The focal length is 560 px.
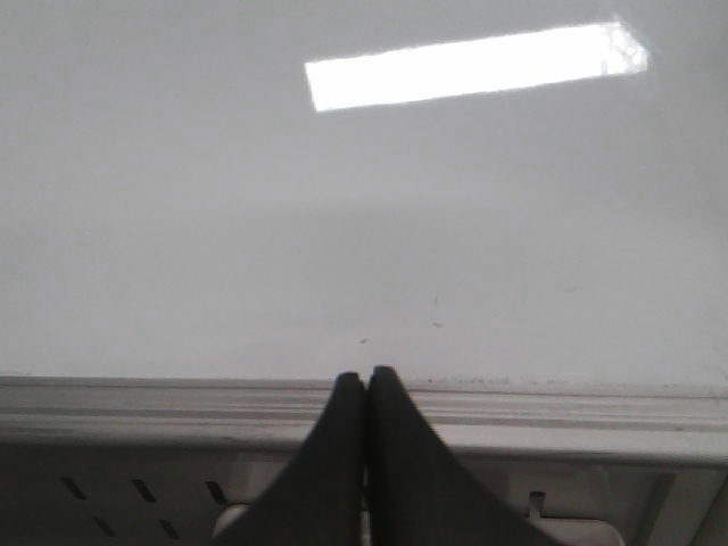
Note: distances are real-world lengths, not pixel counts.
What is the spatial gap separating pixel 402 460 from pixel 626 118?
0.550 ft

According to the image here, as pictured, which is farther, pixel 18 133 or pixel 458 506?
pixel 18 133

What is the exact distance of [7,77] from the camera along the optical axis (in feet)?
0.724

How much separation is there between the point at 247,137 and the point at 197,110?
2.3cm

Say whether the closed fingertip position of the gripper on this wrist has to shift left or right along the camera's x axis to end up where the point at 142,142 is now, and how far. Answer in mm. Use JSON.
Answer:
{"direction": "left", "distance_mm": 84}

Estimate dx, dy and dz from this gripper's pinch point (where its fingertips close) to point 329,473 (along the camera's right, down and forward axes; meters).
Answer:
(-0.006, -0.003, -0.041)

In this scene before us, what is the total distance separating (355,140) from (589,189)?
83 millimetres

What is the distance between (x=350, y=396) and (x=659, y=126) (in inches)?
6.34

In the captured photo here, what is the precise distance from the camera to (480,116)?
200mm

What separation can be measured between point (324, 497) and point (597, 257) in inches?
5.60

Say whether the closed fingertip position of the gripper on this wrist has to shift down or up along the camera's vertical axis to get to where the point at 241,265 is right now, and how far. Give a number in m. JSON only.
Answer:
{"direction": "up", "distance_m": 0.030}

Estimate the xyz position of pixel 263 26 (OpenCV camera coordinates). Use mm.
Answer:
(-42, -93, 222)

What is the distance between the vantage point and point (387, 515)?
0.070 meters

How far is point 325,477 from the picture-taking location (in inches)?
2.97

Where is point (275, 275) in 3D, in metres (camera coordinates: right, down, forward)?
(-0.032, 0.005, 0.189)

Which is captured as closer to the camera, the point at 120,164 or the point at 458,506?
the point at 458,506

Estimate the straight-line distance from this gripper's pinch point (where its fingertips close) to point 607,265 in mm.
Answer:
106

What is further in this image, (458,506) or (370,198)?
(370,198)

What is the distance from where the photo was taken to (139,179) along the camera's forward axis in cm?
20.1

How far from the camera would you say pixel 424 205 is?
19.0 cm

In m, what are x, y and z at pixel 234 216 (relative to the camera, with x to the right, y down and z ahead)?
(-0.046, -0.015, 0.193)

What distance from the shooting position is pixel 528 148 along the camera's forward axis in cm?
19.5

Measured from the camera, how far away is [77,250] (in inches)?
7.66

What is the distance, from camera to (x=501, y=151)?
0.639ft

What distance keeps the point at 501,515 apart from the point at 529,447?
0.335 feet
